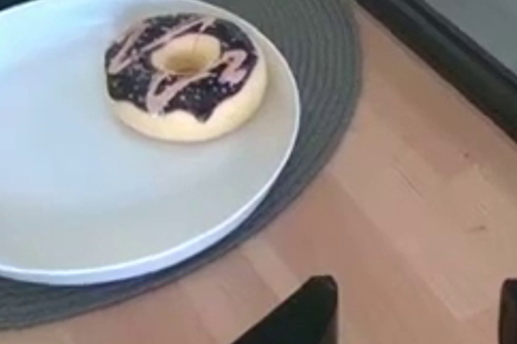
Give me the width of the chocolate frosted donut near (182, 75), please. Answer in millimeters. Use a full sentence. The physical width of the chocolate frosted donut near (182, 75) comes out to 77 mm.
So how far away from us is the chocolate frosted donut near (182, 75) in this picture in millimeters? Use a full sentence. Relative to the camera, the chocolate frosted donut near (182, 75) sits at a depth of 341 mm.
